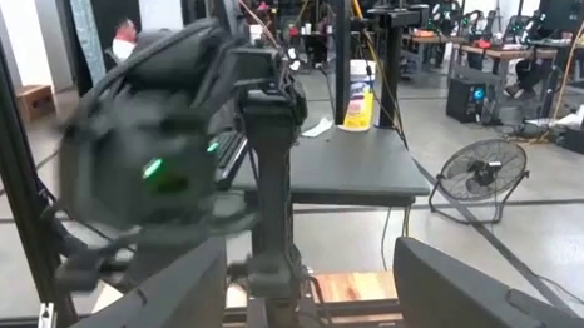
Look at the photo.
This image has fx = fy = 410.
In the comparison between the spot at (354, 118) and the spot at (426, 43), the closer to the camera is the spot at (354, 118).
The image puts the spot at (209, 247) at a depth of 0.3 ft.
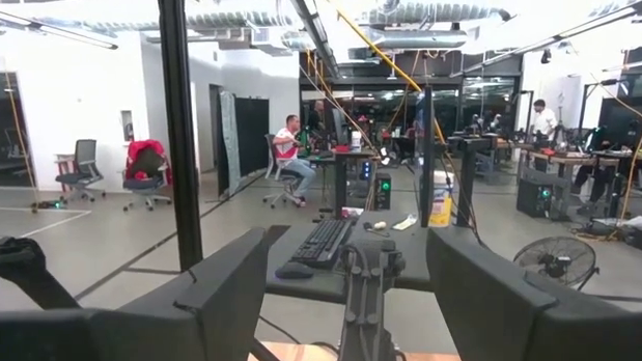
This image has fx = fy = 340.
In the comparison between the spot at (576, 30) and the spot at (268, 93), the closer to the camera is the spot at (576, 30).
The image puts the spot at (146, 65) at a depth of 17.2 ft.
